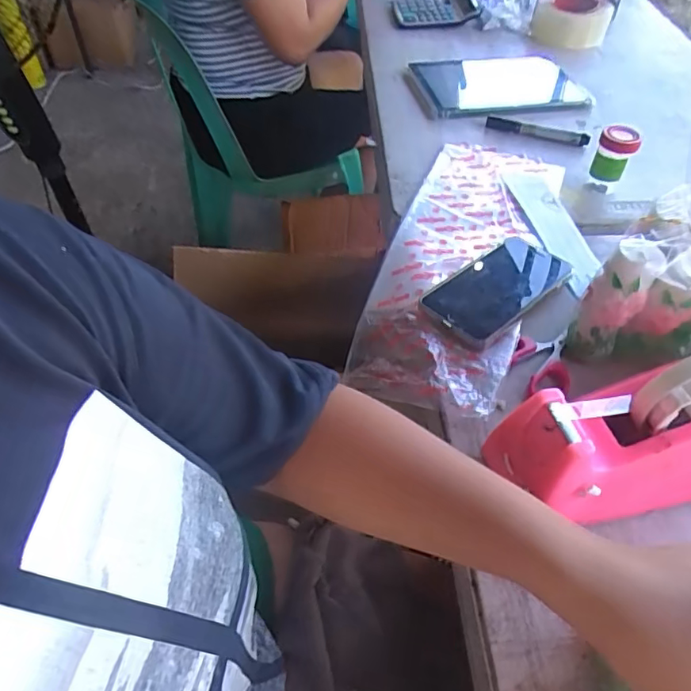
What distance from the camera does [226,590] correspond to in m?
0.240

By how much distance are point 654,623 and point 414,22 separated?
1.012 m

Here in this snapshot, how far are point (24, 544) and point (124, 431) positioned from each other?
5.7 centimetres

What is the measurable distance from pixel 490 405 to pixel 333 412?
154 mm

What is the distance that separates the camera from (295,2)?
886mm

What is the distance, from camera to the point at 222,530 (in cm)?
25.1

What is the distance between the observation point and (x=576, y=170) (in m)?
0.726

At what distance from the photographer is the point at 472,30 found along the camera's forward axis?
962 millimetres

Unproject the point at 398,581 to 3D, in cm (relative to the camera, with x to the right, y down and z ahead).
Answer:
(5.4, 23.6, 53.3)

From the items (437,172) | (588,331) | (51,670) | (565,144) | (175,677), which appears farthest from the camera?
(565,144)

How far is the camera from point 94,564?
0.189 meters

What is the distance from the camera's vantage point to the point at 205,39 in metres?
1.006

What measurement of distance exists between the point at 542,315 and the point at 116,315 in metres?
0.417

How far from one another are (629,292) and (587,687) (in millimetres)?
275

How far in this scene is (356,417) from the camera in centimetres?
33.2

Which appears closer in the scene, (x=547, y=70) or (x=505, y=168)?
(x=505, y=168)

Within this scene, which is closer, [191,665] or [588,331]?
[191,665]

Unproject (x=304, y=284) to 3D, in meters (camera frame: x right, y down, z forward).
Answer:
(-0.066, -0.099, 0.864)

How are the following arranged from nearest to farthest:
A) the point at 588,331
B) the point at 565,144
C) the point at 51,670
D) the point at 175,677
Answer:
the point at 51,670
the point at 175,677
the point at 588,331
the point at 565,144

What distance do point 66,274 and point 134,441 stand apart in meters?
0.073

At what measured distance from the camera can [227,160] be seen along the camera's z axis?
1106 millimetres

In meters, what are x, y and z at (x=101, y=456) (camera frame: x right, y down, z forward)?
(-0.094, 0.043, 0.204)

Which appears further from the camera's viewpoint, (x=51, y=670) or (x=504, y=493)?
(x=504, y=493)
